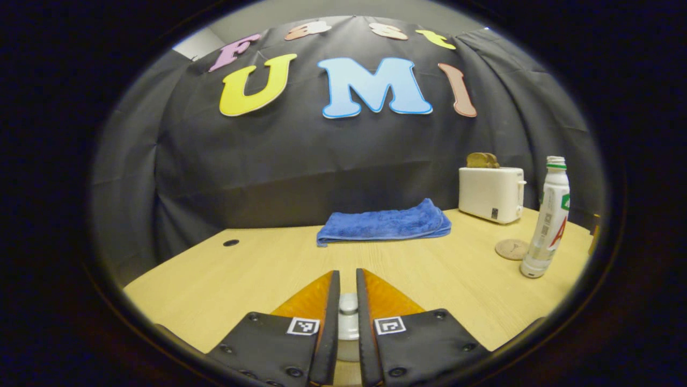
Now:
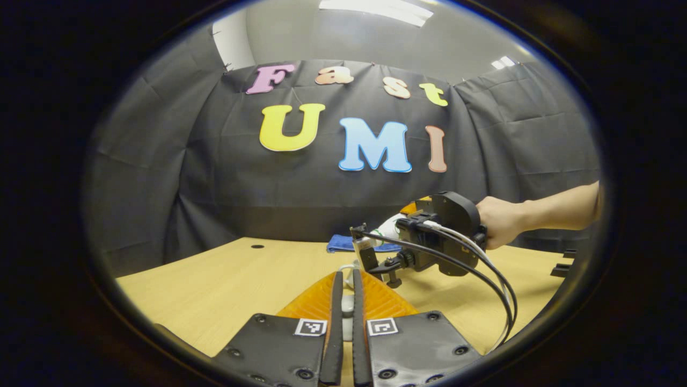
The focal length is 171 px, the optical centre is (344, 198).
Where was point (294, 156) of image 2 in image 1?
[262, 116]
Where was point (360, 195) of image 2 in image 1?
[362, 153]
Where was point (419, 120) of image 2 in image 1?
[427, 58]
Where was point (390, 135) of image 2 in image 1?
[392, 70]
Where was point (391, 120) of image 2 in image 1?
[390, 56]
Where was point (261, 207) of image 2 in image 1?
[232, 190]
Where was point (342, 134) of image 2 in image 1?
[324, 77]
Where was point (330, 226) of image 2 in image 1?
[327, 201]
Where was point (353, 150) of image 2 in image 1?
[342, 91]
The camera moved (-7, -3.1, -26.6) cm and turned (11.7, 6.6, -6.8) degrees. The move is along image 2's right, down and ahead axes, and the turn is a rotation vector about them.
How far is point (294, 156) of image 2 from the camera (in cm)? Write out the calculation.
Match in image 1: (262, 116)
Lens distortion: too large to triangulate
Estimated depth: about 76.6 cm
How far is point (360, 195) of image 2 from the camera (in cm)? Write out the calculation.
Match in image 1: (362, 153)
Lens distortion: small
With the camera's turn undone = (362, 153) rotated by (-11.7, -6.6, 6.8) degrees = (345, 190)
Disparity in x = 345 - 360 = -15 px
Pixels from centre = 345 - 344 = 1 px
Depth = (focal length * move right - pixels from centre * move ahead) / disparity = (171 * (-7) - 1 * (-26.6)) / (-15) = (-1197 - (-26.6)) / (-15) = -1170.4 / (-15) = 78.0 cm
